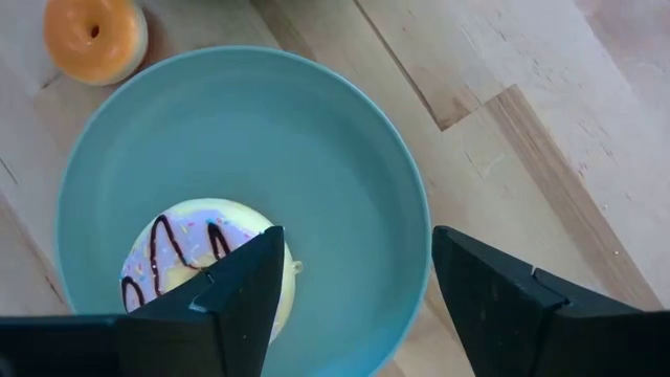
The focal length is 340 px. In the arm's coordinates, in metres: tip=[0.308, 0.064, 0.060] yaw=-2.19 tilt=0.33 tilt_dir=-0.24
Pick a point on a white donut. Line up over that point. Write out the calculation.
White donut: at (184, 246)
Where the gripper would land: (370, 218)
Offset right in the picture ≈ -0.083 m
Offset up in the picture ≈ -0.010 m
Picture right, in the arm's axes = (cos(yaw), sin(yaw)) = (cos(-2.19), sin(-2.19)) = (-0.580, -0.814)
Picture up, in the arm's axes = (-sin(yaw), cos(yaw)) = (0.814, -0.580)
Move = offset right * picture right + offset up * picture up = -0.083 * (-0.580, -0.814) + (-0.010) * (0.814, -0.580) = (0.040, 0.073) m
Goal = tip + move = (0.308, 0.064) + (0.040, 0.073) = (0.348, 0.137) m
Length of the move = sqrt(0.040^2 + 0.073^2) = 0.083 m
Lined up already (within 0.02 m)? 0.083 >= 0.02, so no
